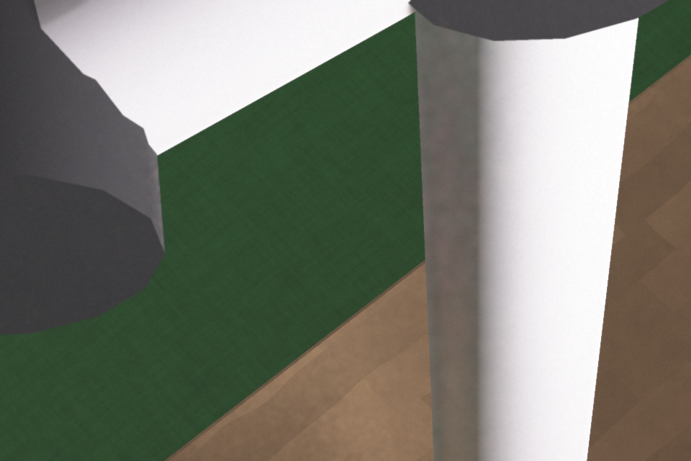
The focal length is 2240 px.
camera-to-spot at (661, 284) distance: 1.105 m
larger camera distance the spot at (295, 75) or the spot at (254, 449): The spot at (254, 449)
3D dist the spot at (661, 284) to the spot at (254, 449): 0.222 m
